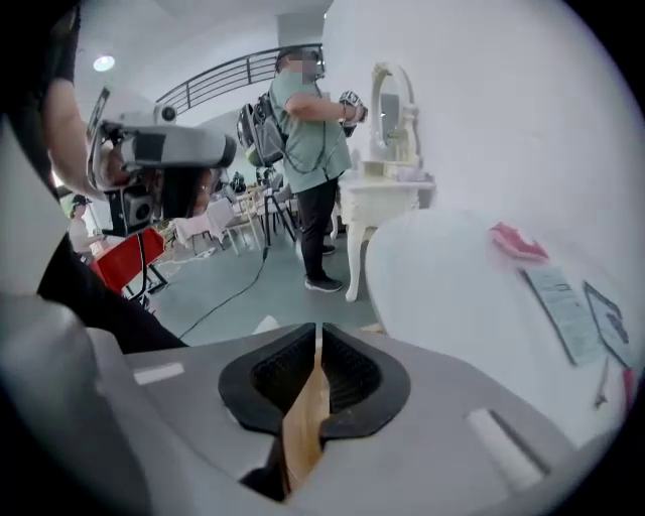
The photo places pixel (x=315, y=138) at a depth of 645 mm.
Looking through the camera, pixel (x=309, y=306) is about 1090 mm away.
Between pixel (x=195, y=189) and pixel (x=361, y=186), the one that comes first in depth is pixel (x=195, y=189).
Pixel (x=309, y=306) lies at a distance from pixel (x=327, y=272) of about 428 mm.
Out of pixel (x=354, y=210) and pixel (x=327, y=272), the one further from the camera is pixel (x=327, y=272).
